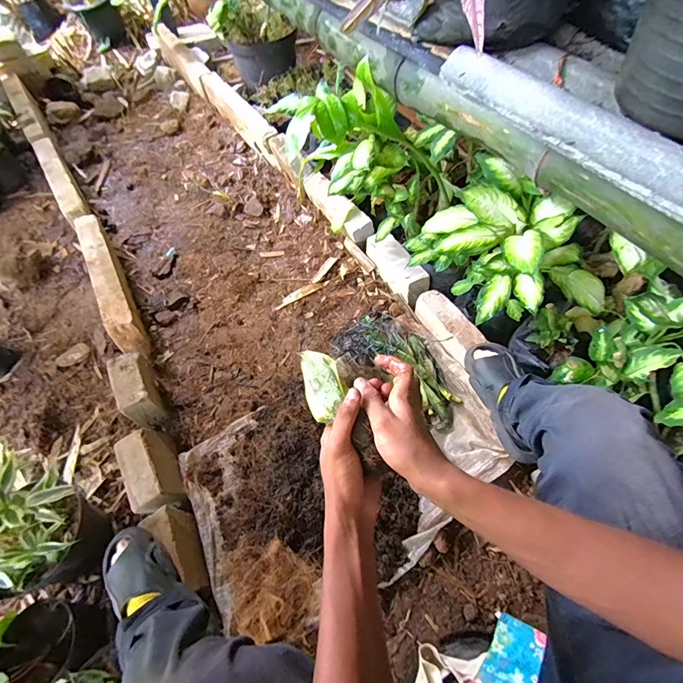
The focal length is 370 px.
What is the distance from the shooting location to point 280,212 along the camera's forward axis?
157.3 centimetres

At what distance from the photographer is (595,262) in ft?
3.307

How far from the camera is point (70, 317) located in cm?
132.6

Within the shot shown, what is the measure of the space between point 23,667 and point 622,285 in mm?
1473

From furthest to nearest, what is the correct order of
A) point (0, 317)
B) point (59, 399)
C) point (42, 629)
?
point (0, 317)
point (59, 399)
point (42, 629)

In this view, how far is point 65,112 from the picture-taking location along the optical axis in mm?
1996

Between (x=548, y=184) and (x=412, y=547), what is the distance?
0.759 m

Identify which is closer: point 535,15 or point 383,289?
point 535,15

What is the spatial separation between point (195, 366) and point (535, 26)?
1.097 m

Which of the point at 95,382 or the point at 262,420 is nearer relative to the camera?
the point at 262,420

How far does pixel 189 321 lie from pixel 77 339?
1.249 feet

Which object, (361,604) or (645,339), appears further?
(645,339)

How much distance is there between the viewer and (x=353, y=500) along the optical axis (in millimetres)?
355

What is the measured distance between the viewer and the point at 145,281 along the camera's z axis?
138.3cm

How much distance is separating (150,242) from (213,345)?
24.44 inches

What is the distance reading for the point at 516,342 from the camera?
995mm

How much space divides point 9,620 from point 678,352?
4.605 feet

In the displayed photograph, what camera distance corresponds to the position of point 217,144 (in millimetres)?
1873

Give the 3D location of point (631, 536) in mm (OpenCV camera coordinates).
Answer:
(238, 160, 304)

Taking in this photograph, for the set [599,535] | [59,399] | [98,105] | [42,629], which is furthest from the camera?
[98,105]

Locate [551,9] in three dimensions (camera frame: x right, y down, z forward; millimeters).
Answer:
(245, -387, 431)

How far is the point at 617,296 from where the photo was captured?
903 millimetres

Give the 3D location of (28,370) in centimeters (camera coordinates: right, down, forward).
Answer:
(-102.9, 9.5, 121.6)
